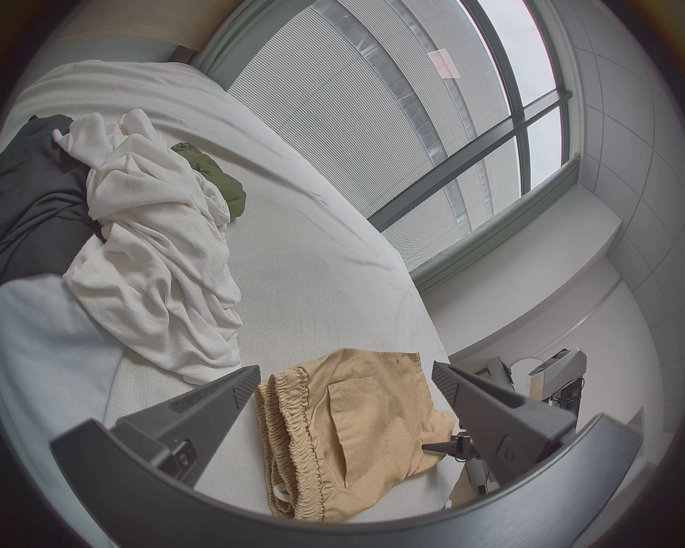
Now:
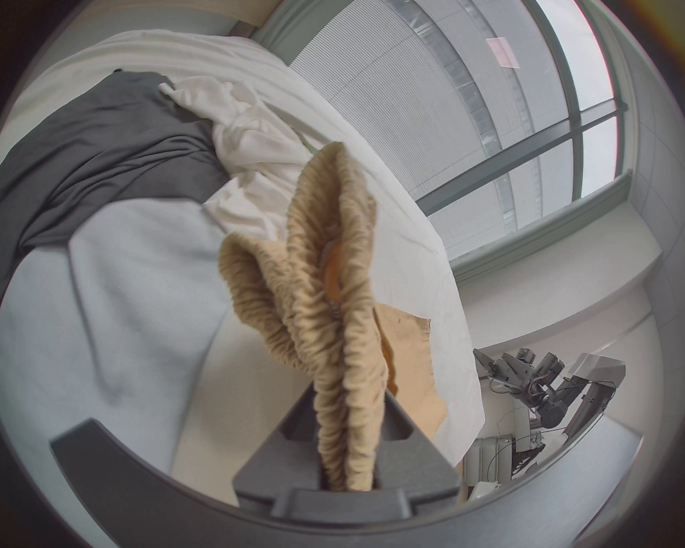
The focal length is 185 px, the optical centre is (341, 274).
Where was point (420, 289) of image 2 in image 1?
[377, 316]
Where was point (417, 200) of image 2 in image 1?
[369, 218]
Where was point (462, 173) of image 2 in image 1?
[410, 185]
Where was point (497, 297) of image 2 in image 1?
[463, 299]
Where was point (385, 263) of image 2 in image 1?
[327, 298]
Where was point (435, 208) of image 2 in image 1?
[388, 223]
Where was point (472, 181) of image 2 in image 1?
[421, 192]
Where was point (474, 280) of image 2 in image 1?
[435, 288]
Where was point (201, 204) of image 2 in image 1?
[62, 277]
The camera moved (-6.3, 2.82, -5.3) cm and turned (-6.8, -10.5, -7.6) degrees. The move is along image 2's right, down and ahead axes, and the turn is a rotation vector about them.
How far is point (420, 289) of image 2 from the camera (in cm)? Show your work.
Match in image 1: (377, 316)
Lens distortion: small
Without the rotation = (377, 316) rotated by (6.8, 10.5, 7.6) degrees = (408, 302)
Shift in y = 302 - 289 = 13 px
Pixels from centre = 302 - 274 = 28 px
Depth = (focal length * move down - pixels from centre * move ahead) / shift = (185 * 2.82 - 28 * (-5.3)) / 13 = (521.7 - (-148.4)) / 13 = 670.1 / 13 = 51.5 cm
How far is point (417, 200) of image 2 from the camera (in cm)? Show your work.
Match in image 1: (369, 218)
Lens distortion: too large to triangulate
Depth ~ 140.2 cm
